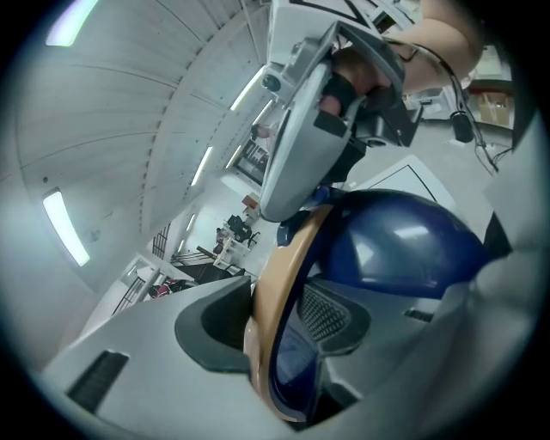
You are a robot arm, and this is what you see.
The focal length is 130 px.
Checking the spot at pixel (250, 104) against the spot at pixel (180, 137), the farther from the camera turns out to be the spot at pixel (250, 104).
The distance between the lens and the spot at pixel (247, 108) is 3.70 m.
Measured point to point, the spot at pixel (180, 137) and the spot at pixel (206, 175) are 2.68 m apart.
The camera sees the spot at pixel (206, 175) at a depth of 4.61 m.
From the lens, the spot at pixel (163, 168) is about 2.16 m away.
The spot at pixel (250, 104) and the spot at pixel (163, 168) sit about 3.53 m from each other.
Looking at the spot at pixel (206, 147) and the spot at pixel (237, 122), the one further back is the spot at pixel (237, 122).
